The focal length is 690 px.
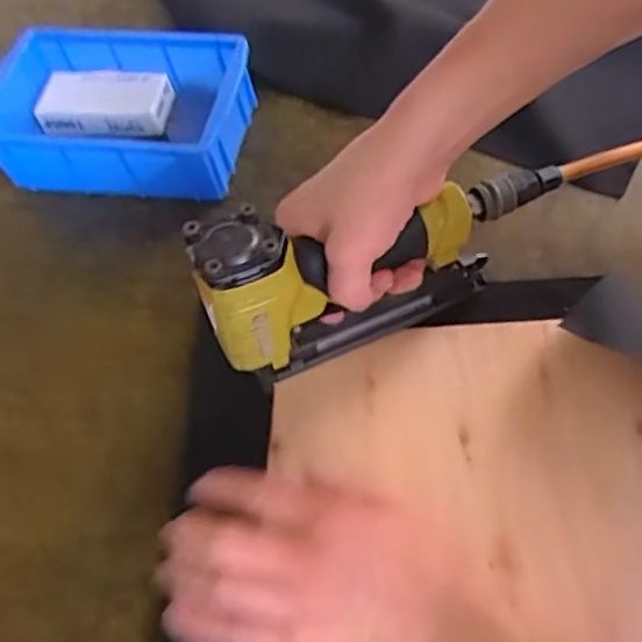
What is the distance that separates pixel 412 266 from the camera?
0.434 m

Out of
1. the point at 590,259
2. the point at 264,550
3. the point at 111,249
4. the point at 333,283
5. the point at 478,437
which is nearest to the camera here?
the point at 264,550

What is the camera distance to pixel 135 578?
1.442 feet

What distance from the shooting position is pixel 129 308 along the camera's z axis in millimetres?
550

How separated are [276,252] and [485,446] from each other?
0.191 meters

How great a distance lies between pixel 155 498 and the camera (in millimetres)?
467

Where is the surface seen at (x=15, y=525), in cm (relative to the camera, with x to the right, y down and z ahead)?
(-19.1, 13.2, 46.8)

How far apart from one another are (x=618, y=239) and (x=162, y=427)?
371 millimetres

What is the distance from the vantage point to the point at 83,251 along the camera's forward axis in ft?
1.924

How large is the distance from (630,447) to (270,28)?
495 millimetres

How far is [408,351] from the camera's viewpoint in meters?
0.494

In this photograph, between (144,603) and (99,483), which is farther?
(99,483)

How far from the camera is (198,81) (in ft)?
2.080

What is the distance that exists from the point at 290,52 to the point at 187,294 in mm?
266

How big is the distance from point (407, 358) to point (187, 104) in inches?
12.72

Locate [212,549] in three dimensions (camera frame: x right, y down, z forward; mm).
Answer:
(-54, 118, 359)

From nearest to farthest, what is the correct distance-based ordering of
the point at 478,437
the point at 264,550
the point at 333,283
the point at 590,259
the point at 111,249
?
the point at 264,550 < the point at 333,283 < the point at 478,437 < the point at 590,259 < the point at 111,249

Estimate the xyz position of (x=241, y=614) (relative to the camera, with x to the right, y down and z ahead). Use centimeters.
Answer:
(-3.9, 14.9, 35.1)

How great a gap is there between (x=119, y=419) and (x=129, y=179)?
7.83 inches

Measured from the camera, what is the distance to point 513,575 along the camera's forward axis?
0.388m

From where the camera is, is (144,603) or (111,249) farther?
(111,249)

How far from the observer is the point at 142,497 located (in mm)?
469

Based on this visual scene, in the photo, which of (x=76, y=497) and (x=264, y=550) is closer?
(x=264, y=550)
